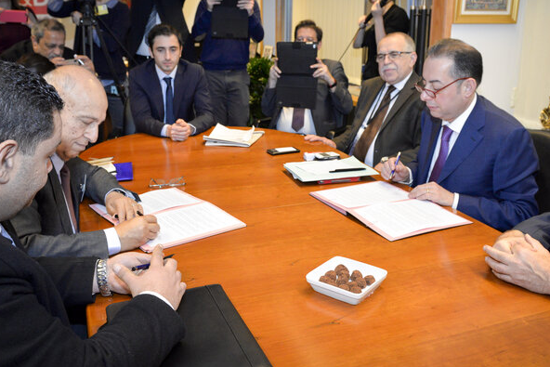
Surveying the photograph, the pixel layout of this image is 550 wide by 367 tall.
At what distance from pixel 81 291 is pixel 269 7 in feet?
20.9

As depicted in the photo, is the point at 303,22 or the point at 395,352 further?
the point at 303,22

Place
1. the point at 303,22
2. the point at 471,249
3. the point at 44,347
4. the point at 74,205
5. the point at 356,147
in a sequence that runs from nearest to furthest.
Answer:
1. the point at 44,347
2. the point at 471,249
3. the point at 74,205
4. the point at 356,147
5. the point at 303,22

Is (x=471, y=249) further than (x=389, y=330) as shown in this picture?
Yes

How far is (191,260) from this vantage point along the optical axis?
1409 mm

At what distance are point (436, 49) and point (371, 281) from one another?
130cm

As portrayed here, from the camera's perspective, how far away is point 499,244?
1336mm

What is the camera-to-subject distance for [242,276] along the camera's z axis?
1319 millimetres

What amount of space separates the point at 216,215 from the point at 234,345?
0.78 m

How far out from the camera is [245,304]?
1187 mm

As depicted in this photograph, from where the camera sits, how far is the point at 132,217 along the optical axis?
1690 mm

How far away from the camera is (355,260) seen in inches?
53.5

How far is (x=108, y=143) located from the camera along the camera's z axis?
2.94 metres

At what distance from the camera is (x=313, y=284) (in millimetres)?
1210

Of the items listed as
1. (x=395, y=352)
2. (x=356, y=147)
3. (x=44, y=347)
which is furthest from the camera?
(x=356, y=147)

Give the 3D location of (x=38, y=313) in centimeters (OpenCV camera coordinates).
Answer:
(-37, 20, 79)

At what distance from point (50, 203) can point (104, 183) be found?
30 cm

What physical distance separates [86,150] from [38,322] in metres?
2.13

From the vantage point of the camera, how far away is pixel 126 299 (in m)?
1.23

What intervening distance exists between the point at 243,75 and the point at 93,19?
4.11 feet

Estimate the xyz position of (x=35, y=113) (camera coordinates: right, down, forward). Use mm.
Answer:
(-421, -123, 889)

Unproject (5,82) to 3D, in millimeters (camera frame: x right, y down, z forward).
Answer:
(-467, -176, 874)
